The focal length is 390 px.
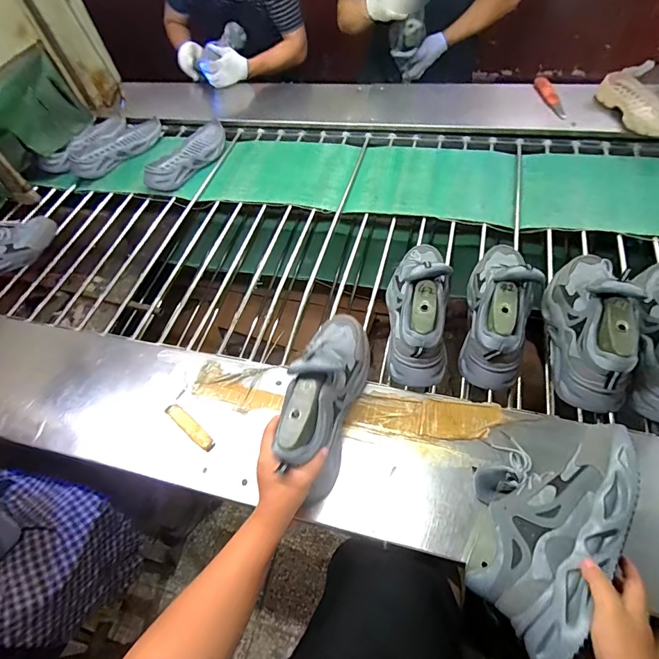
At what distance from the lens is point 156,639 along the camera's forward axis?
39.9 centimetres

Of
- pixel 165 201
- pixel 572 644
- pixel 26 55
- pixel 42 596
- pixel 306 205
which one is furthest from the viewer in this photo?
pixel 26 55

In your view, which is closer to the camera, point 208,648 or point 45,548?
point 208,648

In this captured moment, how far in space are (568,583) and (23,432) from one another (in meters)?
0.911

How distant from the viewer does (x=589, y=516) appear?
0.475m

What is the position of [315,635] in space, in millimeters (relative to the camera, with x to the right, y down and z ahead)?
(-19, 431, 554)

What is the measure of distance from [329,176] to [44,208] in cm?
88.5

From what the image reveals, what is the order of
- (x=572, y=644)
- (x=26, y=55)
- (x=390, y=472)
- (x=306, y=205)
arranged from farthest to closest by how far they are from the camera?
(x=26, y=55) > (x=306, y=205) > (x=390, y=472) > (x=572, y=644)

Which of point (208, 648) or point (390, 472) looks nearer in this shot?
point (208, 648)

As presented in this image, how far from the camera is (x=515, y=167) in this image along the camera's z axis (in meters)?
1.087

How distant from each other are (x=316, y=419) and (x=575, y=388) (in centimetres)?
44.8

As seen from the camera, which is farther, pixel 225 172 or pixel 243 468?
pixel 225 172

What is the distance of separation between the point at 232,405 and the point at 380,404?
26.8 centimetres

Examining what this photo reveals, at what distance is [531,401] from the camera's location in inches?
46.57

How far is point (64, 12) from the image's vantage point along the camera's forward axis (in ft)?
4.330

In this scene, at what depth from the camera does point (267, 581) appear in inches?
47.77

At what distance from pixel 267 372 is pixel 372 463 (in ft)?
0.843

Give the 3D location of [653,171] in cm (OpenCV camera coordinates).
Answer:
(84.0, -41.0, 101.9)

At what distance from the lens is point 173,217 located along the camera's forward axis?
3.809 feet

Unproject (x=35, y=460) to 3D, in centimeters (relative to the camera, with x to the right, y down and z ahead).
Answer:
(-73.6, 32.8, 98.4)

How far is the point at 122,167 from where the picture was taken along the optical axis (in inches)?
52.53

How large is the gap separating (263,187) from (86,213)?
569 mm

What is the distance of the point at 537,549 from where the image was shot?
0.474 meters
